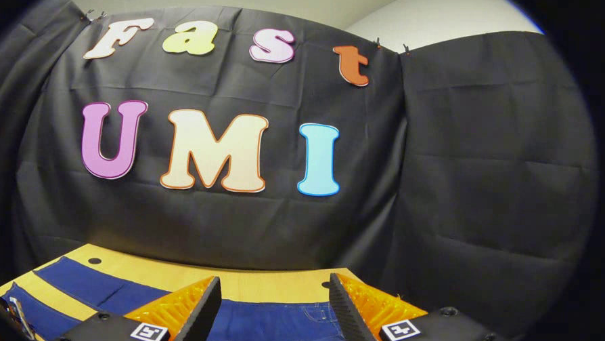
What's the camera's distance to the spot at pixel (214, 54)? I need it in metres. 0.637 metres from the camera.
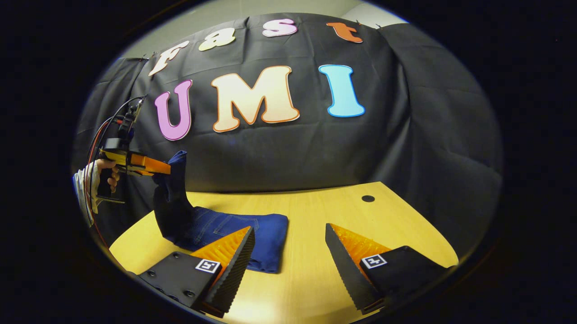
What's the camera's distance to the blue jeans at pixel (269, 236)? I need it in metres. 0.351 metres from the camera.
